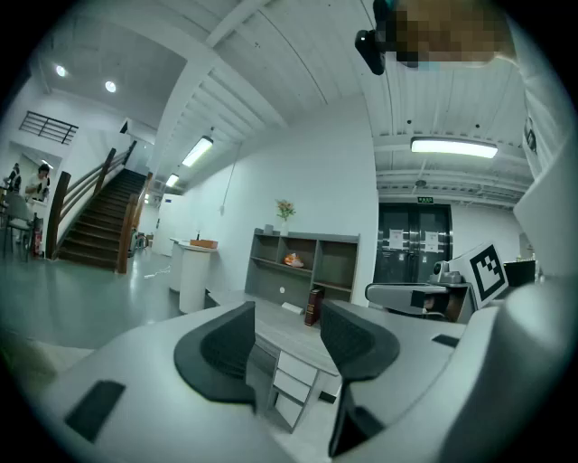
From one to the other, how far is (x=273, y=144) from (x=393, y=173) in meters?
2.384

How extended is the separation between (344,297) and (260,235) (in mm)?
879

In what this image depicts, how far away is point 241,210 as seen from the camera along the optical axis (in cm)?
168.6

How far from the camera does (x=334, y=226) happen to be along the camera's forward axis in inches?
38.52

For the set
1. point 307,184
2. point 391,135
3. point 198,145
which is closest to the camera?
point 307,184

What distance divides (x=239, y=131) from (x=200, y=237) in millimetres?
2028

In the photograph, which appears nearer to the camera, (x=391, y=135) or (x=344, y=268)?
(x=344, y=268)

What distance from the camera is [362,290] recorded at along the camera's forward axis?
784mm

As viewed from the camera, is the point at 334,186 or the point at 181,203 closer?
the point at 334,186

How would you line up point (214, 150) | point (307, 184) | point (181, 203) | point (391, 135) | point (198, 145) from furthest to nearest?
1. point (181, 203)
2. point (214, 150)
3. point (198, 145)
4. point (391, 135)
5. point (307, 184)

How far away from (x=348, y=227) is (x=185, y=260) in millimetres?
1610

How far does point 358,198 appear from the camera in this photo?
91.5 centimetres

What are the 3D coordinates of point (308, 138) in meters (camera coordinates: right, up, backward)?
(0.211, 1.005, -1.297)

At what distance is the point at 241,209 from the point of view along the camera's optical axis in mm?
1690

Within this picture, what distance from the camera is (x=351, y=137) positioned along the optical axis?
1.016 metres

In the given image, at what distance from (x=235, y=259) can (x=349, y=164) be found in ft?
5.114

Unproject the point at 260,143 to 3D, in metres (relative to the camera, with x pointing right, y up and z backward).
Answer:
(-0.422, 1.323, -1.806)

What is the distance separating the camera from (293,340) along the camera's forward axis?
0.605m

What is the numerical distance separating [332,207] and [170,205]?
5275 millimetres

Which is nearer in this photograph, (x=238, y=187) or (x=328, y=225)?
(x=328, y=225)

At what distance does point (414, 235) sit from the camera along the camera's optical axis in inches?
107.33

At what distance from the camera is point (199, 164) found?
9.740 feet

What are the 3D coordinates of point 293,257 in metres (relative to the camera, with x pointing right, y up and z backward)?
(0.031, -0.186, -0.981)
